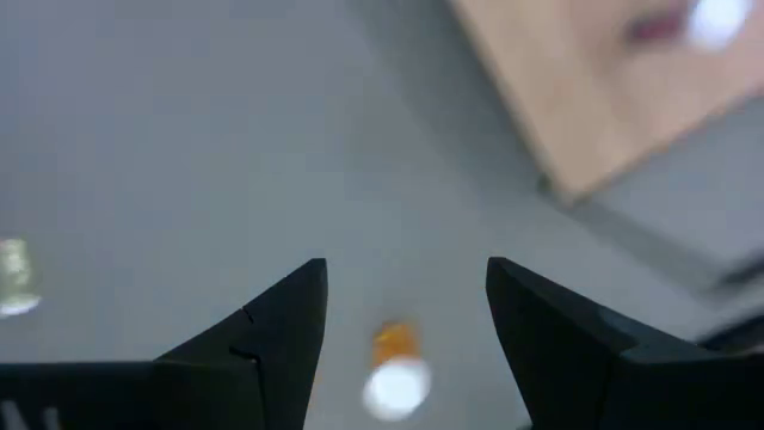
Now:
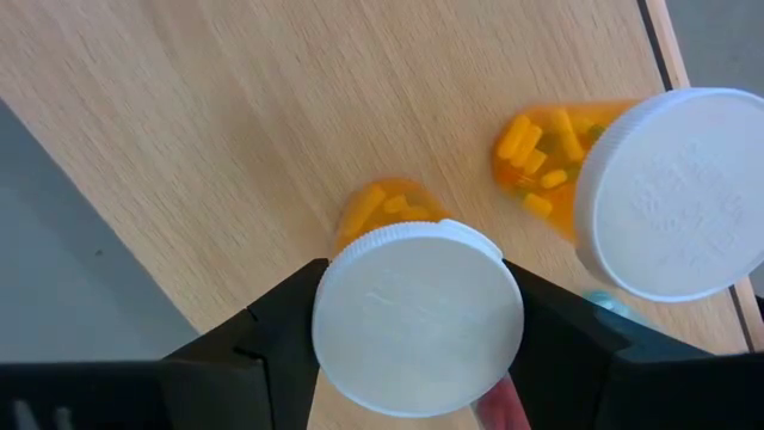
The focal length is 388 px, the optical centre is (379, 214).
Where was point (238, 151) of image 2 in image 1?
out of view
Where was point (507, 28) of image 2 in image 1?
out of view
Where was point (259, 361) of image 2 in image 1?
on the gripper
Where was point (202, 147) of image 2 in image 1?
out of view
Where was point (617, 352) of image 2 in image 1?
on the gripper
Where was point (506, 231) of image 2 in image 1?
out of view
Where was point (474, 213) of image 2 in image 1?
out of view
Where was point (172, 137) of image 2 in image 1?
out of view
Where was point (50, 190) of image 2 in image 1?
out of view
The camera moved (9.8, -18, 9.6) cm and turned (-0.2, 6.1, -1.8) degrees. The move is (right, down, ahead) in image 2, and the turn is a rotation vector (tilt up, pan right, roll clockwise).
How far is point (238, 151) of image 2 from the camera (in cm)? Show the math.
Same point in image 1: out of view, so can't triangulate
Estimated depth ≈ 13.3 cm
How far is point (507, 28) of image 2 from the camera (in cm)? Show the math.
Same point in image 1: out of view, so can't triangulate
Estimated depth ≈ 12.8 cm
